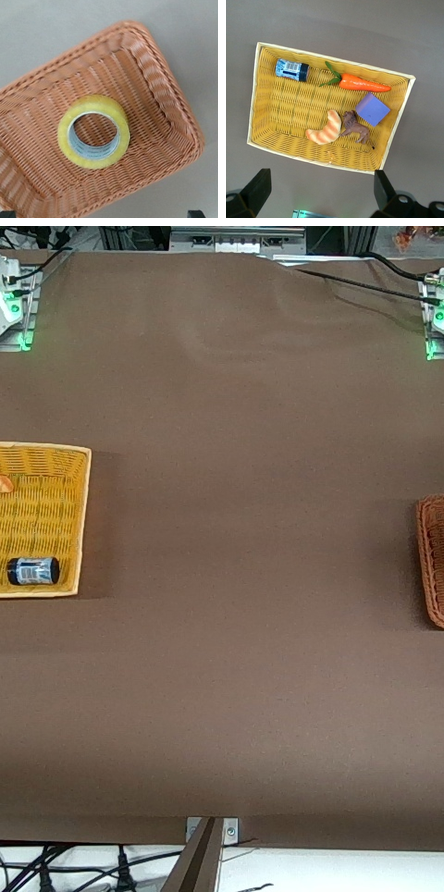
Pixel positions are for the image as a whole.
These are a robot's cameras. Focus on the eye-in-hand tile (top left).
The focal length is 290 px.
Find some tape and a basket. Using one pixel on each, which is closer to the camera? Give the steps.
Tape: at (94, 132), depth ≈ 49.9 cm
Basket: at (186, 113), depth ≈ 43.0 cm
Depths: 43.0 < 49.9
Answer: basket
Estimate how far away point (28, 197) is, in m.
0.508
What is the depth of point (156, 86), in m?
0.459
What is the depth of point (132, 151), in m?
0.509
